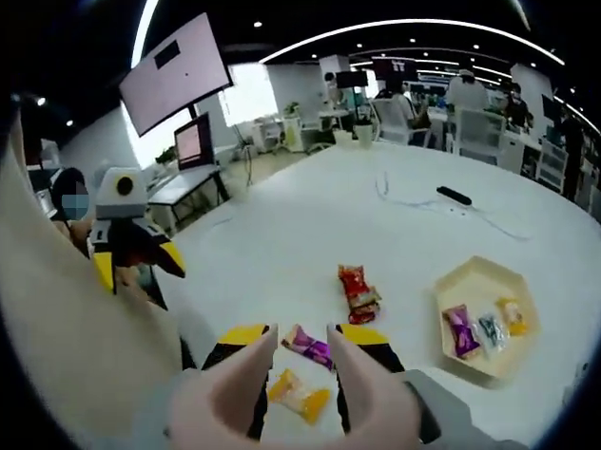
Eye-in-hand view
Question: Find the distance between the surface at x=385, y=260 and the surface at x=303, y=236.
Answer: Roughly 18.7cm

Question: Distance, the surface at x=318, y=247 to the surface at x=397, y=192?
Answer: Roughly 30.2cm

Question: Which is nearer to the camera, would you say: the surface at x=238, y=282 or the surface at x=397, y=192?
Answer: The surface at x=238, y=282

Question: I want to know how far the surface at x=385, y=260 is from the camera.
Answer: Roughly 34.0cm

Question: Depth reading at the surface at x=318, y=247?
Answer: Roughly 40.9cm

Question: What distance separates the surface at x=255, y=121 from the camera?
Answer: Roughly 430.3cm

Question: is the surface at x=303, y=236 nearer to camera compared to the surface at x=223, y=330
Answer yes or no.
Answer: No

